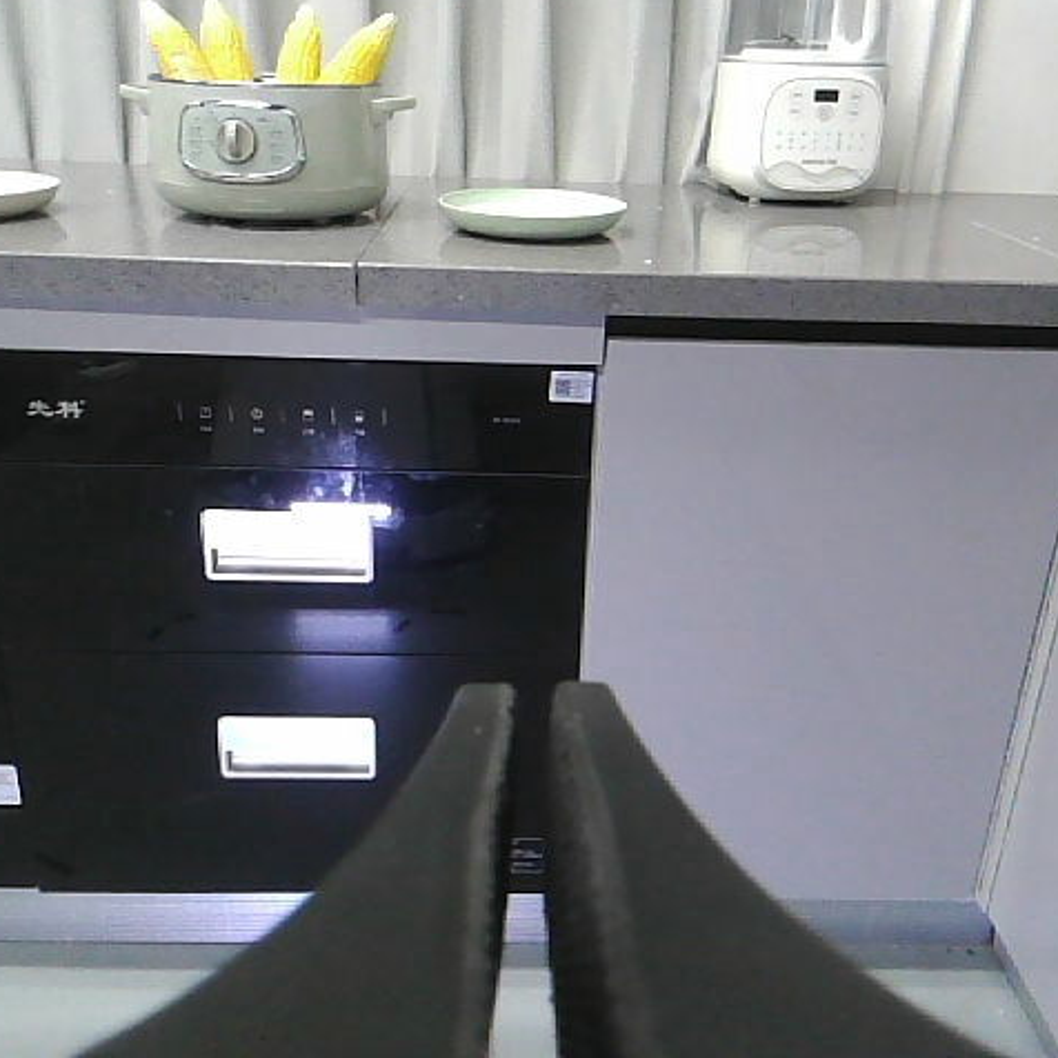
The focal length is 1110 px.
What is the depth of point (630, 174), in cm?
155.8
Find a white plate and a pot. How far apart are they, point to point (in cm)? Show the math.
White plate: at (501, 223), depth ≈ 107.7 cm
Pot: at (243, 152), depth ≈ 105.5 cm
Difference across the image ≈ 25.0 cm
Depth difference = 107.7 − 105.5 = 2.2 cm
Total distance = √(difference across the image² + depth difference²) = √(25.0² + 2.2²) = 25.1 cm
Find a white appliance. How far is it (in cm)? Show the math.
Position in the image: (796, 118)
Opposite edges: (716, 95), (883, 95)
Apparent span = 883 − 716 = 167 px
True span ≈ 20.1 cm
Depth = focal length × true span ÷ apparent span = 1110 × 20.1 ÷ 167 = 133.6 cm
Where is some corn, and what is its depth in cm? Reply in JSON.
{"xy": [356, 63], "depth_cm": 112.7}
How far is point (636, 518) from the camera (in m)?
1.08
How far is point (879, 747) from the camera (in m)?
1.20
